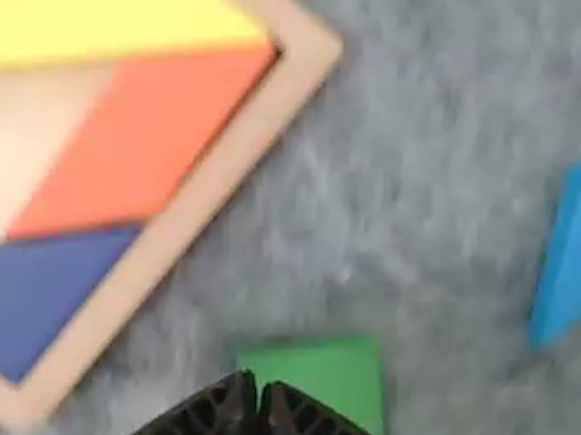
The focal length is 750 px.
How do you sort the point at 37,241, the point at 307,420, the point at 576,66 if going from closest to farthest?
the point at 307,420 → the point at 37,241 → the point at 576,66

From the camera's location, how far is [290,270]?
0.189 m

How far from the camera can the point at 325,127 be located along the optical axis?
187mm

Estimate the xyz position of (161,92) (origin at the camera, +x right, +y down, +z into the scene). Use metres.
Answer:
(-0.029, -0.028, 0.173)

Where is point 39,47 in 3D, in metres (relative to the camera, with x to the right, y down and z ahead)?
(-0.054, -0.036, 0.168)

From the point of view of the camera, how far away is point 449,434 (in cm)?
20.1

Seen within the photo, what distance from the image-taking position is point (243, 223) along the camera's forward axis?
0.187 m

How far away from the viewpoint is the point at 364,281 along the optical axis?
19.2cm

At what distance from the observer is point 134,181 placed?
0.572 feet

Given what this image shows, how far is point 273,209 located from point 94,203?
0.140 ft

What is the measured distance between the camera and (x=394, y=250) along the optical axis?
192 millimetres

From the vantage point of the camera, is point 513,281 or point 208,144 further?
point 513,281

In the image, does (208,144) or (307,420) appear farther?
(208,144)

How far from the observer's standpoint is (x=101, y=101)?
0.564 feet

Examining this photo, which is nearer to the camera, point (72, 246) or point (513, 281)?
point (72, 246)

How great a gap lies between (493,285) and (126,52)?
10.7cm

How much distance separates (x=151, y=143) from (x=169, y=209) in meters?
0.016

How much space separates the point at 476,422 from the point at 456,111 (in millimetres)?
84

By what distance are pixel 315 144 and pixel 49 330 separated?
7.7cm

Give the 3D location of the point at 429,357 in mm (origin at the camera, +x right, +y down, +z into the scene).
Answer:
(37, 37, 197)

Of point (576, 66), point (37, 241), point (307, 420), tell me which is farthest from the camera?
point (576, 66)

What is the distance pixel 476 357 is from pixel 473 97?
0.223 ft

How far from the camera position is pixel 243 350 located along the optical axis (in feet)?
0.624
